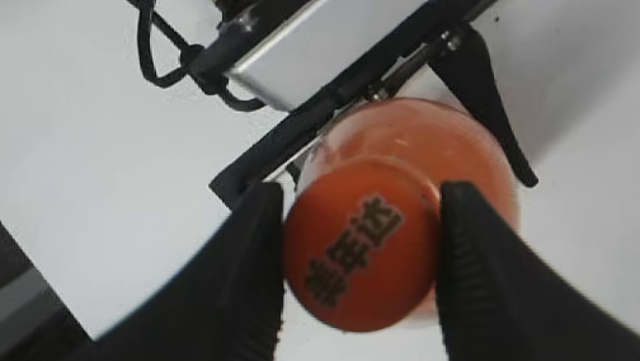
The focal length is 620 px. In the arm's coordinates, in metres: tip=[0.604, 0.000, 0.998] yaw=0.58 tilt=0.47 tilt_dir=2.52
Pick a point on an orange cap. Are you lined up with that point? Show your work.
Orange cap: at (362, 228)
Spot straight below the gripper: (363, 233)
Error right in the picture ≈ 0.001 m
Error up in the picture ≈ 0.004 m
Picture right, in the arm's axes = (cos(yaw), sin(yaw)) = (cos(0.58), sin(0.58)) = (0.836, 0.548)
Picture up, in the arm's axes = (-sin(yaw), cos(yaw)) = (-0.548, 0.836)
Move = error right * picture right + error up * picture up = 0.001 * (0.836, 0.548) + 0.004 * (-0.548, 0.836) = (-0.001, 0.004) m
New position = tip + move = (0.604, 0.000) + (-0.001, 0.004) = (0.603, 0.004) m
Distance to move = sqrt((-0.001)^2 + 0.004^2) = 0.004 m
Lined up (within 0.02 m)? 0.004 < 0.02, so yes
